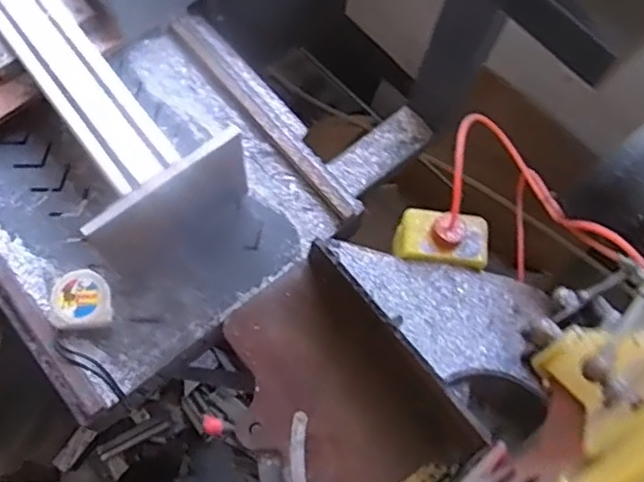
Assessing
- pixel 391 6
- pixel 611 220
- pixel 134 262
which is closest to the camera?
pixel 611 220

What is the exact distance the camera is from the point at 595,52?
0.306m

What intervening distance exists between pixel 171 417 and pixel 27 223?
65.3 cm

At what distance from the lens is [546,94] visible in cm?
107.6

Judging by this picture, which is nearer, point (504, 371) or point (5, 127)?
point (504, 371)

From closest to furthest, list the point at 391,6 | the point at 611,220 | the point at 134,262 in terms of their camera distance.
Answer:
the point at 611,220, the point at 134,262, the point at 391,6

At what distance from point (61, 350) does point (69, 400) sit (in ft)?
0.184

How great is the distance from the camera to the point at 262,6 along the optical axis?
0.960m

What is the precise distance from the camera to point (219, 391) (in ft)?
4.168

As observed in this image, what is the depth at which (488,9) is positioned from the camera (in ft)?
2.133

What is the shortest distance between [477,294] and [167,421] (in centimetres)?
79.4

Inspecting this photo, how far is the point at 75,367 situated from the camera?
686 millimetres

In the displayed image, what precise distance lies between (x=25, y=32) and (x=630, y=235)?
27.83 inches

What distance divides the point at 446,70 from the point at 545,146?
0.402 metres

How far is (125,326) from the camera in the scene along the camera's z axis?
72.7 centimetres

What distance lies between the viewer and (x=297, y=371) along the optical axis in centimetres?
71.4

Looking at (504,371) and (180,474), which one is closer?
(504,371)

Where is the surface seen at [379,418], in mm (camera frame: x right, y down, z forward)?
(63, 194, 693)

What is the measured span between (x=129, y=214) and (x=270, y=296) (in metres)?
0.201

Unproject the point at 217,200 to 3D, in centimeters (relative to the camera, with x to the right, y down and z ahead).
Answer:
(-12.7, -5.0, 76.8)

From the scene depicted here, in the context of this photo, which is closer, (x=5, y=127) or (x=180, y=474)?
(x=5, y=127)

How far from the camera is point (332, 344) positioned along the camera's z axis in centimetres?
71.2

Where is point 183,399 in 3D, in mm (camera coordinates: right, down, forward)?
(-284, 325, 1280)
